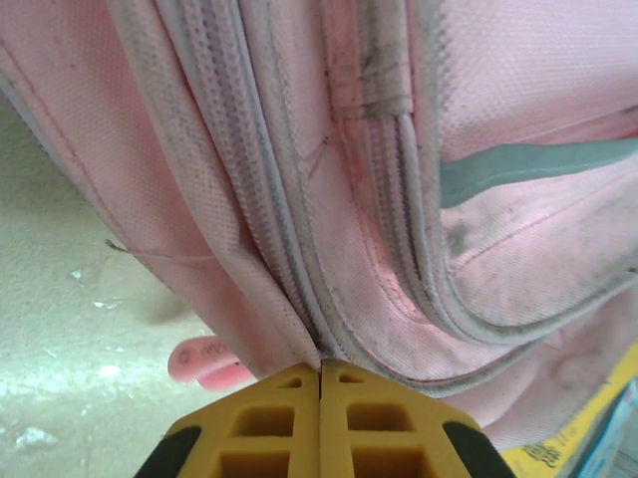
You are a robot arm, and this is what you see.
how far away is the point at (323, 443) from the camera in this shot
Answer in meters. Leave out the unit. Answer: 0.059
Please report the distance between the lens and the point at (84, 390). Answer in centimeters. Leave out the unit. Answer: 12.5
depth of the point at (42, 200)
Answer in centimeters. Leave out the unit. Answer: 10.6
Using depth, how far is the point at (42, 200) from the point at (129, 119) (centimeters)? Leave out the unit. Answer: 5.8
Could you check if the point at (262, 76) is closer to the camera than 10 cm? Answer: Yes
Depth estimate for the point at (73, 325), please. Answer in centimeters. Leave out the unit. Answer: 11.8
